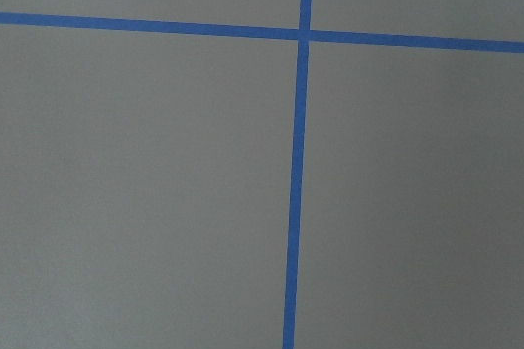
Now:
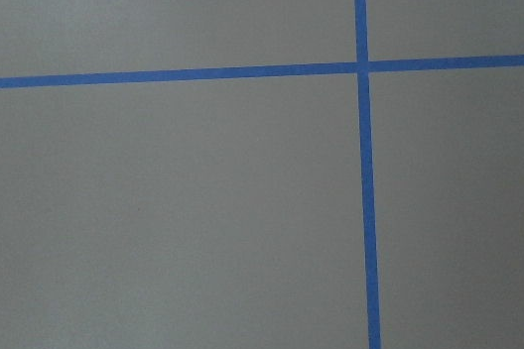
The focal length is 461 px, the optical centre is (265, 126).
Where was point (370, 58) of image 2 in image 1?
[312, 27]
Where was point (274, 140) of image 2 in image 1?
[209, 100]
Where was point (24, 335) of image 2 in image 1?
out of view
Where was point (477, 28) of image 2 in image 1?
[417, 7]
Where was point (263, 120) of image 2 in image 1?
[200, 79]
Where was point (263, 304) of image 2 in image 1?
[185, 261]
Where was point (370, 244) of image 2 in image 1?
[295, 208]
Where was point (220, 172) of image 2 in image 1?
[152, 127]
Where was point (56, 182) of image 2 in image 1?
out of view
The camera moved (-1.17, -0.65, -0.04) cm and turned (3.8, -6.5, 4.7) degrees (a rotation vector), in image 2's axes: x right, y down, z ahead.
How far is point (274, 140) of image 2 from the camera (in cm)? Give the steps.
Same point in image 1: (209, 100)
Lens distortion: small
Without the rotation = (209, 100) rotated by (-3.8, 6.5, -4.7) degrees = (261, 133)
Disparity in x = 261 - 274 = -13 px
Pixels from centre = 261 - 265 = -4 px
Depth = (focal length × move right - pixels from centre × move ahead) / disparity = (461 × (-1.17) - (-4) × (-0.04)) / (-13) = (-539.37 - 0.16) / (-13) = -539.53 / (-13) = 41.5 cm
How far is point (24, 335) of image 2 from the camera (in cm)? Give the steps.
Same point in image 1: out of view, so can't triangulate
Depth by eye ≈ 42.6 cm
